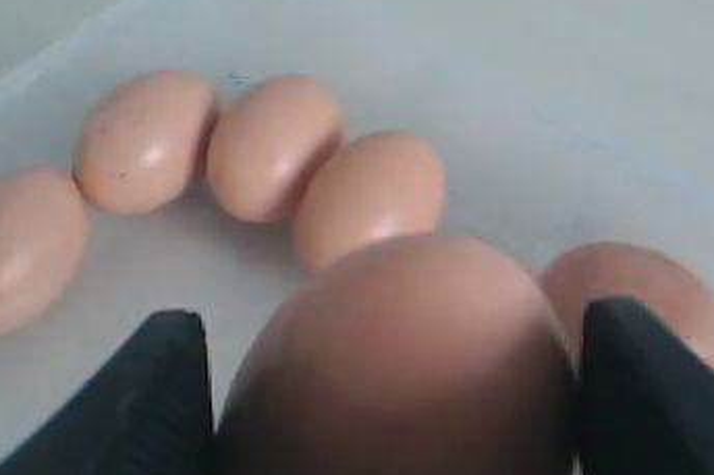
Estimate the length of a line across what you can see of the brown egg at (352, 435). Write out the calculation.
Actual size: about 3.8 cm
Edge pixels: (218, 435), (571, 435)
Apparent size = 571 - 218 = 353 px
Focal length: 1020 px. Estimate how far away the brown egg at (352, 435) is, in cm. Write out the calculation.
Depth = focal length * actual size / apparent size = 1020 * 3.8 / 353 = 11.0 cm
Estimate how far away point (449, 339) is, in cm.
10.6
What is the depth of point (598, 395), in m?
0.107
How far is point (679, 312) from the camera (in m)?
0.280
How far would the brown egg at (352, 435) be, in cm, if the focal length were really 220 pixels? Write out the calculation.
Depth = focal length * actual size / apparent size = 220 * 3.8 / 353 = 2.4 cm
